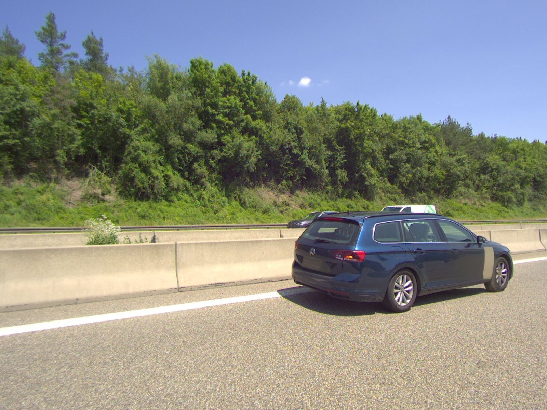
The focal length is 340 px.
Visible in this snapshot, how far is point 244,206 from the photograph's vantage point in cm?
3632

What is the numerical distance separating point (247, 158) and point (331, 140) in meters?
17.2

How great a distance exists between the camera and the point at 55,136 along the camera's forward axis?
104 ft

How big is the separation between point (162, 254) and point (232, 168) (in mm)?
33552

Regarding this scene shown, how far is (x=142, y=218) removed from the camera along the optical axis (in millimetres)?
27206

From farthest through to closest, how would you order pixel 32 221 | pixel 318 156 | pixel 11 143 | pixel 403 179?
pixel 403 179 > pixel 318 156 > pixel 11 143 > pixel 32 221

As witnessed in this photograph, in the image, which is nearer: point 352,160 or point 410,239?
point 410,239

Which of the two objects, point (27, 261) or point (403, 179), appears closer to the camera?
point (27, 261)

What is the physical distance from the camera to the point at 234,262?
6.57m

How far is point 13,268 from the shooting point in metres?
4.82

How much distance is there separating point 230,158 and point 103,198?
13432 mm

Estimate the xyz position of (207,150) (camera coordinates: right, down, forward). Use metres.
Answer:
(-7.44, -5.96, 38.08)

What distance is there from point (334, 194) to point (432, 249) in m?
41.8

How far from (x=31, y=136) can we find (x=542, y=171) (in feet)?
302

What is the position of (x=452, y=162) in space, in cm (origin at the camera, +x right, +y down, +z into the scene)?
(3113, -715, 5892)

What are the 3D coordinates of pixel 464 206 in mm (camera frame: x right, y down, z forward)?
(32446, 199, 57458)

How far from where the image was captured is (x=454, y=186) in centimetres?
6279

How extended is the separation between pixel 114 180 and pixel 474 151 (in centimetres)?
6698

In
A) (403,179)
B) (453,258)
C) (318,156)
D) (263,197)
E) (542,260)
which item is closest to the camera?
(453,258)

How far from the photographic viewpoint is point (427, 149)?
57592 mm

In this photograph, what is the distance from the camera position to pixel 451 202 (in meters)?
57.4

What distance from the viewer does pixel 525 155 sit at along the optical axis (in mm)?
78087

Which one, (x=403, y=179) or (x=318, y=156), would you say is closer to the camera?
(x=318, y=156)
